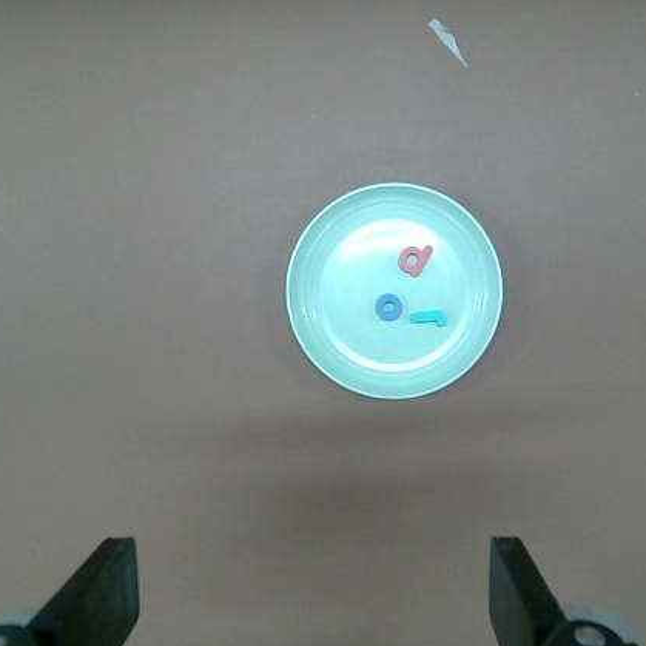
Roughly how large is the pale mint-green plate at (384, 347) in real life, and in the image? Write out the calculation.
Physical size ~ 19.7 cm
Opposite edges: (394, 184), (394, 398)
Size in the image = 398 - 184 = 214 px
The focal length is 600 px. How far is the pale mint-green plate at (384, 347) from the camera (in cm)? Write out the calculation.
Depth = focal length * physical size / size in the image = 600 * 19.7 / 214 = 55.2 cm
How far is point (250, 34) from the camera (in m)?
0.558
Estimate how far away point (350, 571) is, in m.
0.594
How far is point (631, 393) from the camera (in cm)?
57.0
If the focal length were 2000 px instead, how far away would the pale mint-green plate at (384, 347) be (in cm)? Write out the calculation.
Depth = focal length * physical size / size in the image = 2000 * 19.7 / 214 = 184.1 cm
